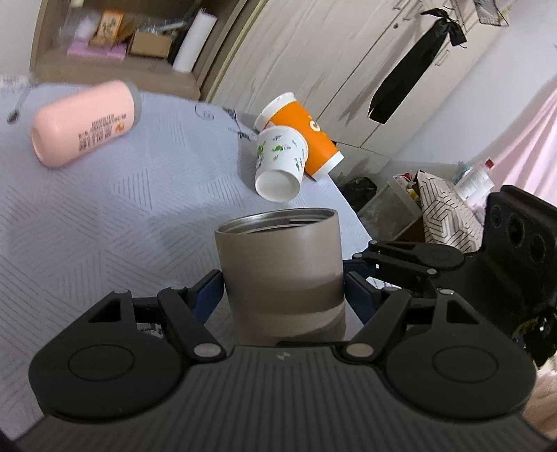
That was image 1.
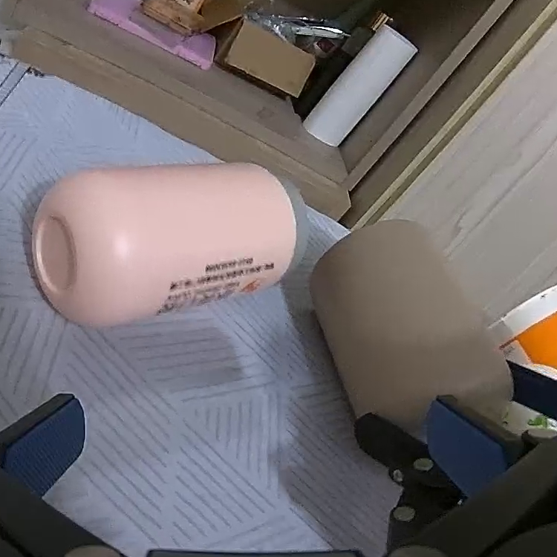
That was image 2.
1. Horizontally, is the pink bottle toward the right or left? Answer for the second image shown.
Left
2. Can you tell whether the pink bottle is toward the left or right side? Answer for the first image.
Left
